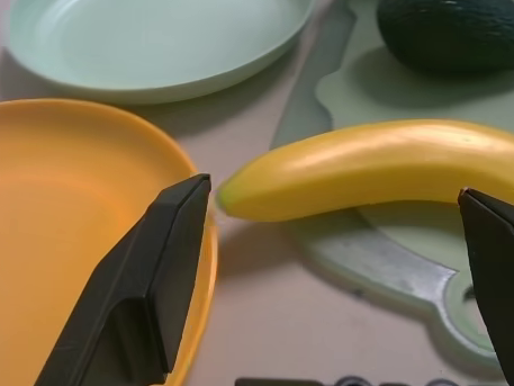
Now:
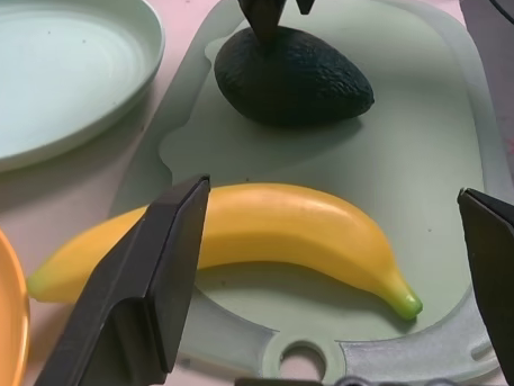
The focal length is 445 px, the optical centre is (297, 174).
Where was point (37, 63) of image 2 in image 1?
[190, 11]
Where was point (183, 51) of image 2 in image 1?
[326, 5]
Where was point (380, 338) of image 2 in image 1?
out of view
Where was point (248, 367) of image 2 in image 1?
[428, 303]
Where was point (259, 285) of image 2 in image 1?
[432, 226]
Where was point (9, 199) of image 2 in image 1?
[175, 130]
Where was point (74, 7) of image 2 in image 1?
out of view
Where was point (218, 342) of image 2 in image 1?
[395, 277]
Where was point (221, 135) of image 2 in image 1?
[373, 83]
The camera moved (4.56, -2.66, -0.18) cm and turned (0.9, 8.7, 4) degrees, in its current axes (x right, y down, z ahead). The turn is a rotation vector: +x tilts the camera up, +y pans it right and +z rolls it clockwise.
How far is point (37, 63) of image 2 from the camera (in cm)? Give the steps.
In image 1: (190, 11)
Lens distortion: small
With the camera's turn undone = (190, 11) rotated by (-0.9, -8.7, -4) degrees = (104, 21)
Shift in x = 104 - 37 = 67 px
Pixels from centre = 104 - 297 = -193 px
Depth = (focal length × move right - pixels from centre × move ahead) / shift = (445 × 4.56 - (-193) × (-0.18)) / 67 = (2029.2 - 34.74) / 67 = 1994.46 / 67 = 29.8 cm
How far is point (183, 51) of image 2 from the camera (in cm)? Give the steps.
In image 1: (326, 5)
Lens distortion: small
With the camera's turn undone = (326, 5) rotated by (-0.9, -8.7, -4) degrees = (247, 13)
Shift in x = 247 - 183 = 64 px
Pixels from centre = 247 - 297 = -50 px
Depth = (focal length × move right - pixels from centre × move ahead) / shift = (445 × 4.56 - (-50) × (-0.18)) / 64 = (2029.2 - 9) / 64 = 2020.2 / 64 = 31.6 cm
